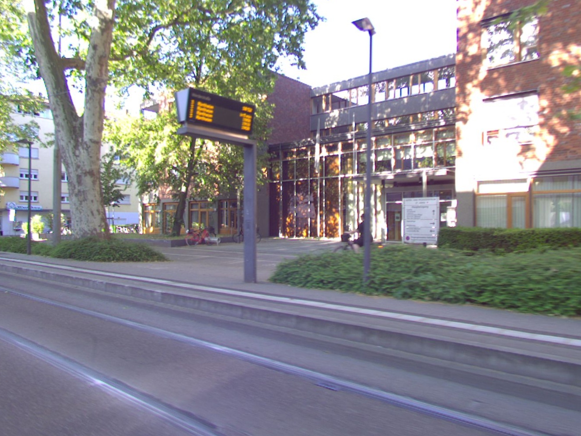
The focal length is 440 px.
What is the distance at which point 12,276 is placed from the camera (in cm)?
1161

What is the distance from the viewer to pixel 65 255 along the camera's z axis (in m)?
14.8

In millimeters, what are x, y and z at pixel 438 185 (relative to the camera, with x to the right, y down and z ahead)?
(8121, -1727, 24278)

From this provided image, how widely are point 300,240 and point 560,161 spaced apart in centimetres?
1867

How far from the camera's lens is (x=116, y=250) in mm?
14727

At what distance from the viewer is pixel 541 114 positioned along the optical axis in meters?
16.3

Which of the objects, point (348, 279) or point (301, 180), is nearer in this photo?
point (348, 279)

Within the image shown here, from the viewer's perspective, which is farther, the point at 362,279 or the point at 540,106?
the point at 540,106

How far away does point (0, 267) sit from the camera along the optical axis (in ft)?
42.3

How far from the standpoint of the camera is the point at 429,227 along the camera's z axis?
17953mm

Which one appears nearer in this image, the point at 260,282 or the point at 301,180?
the point at 260,282

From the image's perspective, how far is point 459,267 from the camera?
7.60 m

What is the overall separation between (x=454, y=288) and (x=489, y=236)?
9814 mm

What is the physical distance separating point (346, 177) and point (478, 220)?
14.0 metres

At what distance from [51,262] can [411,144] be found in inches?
851

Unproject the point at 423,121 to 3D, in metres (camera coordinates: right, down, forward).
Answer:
(8.45, -6.02, 28.20)

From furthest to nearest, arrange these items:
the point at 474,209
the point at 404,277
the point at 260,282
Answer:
the point at 474,209
the point at 260,282
the point at 404,277

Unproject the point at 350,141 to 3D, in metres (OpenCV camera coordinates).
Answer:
(4.21, -5.20, 30.84)

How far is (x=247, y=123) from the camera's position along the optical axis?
8698 mm

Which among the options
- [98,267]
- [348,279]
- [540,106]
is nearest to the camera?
[348,279]

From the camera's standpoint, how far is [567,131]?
622 inches

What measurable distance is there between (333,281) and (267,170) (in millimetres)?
28083

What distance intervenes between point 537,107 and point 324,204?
2276cm
